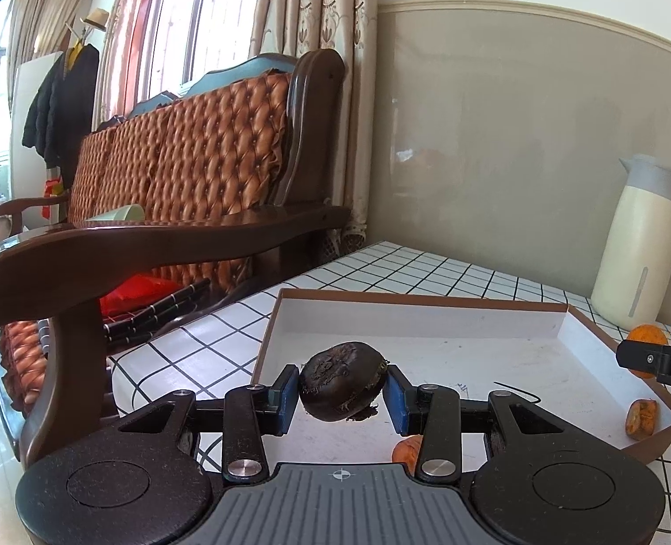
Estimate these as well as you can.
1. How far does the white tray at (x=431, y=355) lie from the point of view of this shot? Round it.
11 inches
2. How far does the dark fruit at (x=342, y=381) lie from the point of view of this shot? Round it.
5 inches
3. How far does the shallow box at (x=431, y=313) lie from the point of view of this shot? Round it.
12 inches
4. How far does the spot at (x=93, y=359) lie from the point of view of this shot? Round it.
12 inches
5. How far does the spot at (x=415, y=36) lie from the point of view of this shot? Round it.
22 inches
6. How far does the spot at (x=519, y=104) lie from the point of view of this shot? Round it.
19 inches
